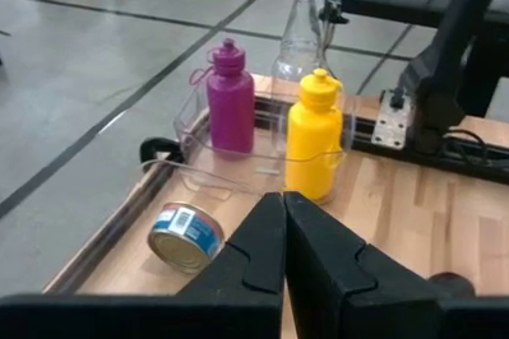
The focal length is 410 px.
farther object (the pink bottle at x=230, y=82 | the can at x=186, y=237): pink bottle
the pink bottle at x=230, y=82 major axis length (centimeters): 17.5
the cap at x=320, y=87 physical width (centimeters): 4.9
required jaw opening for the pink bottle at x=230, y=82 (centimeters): 7.0
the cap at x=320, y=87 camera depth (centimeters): 51.4
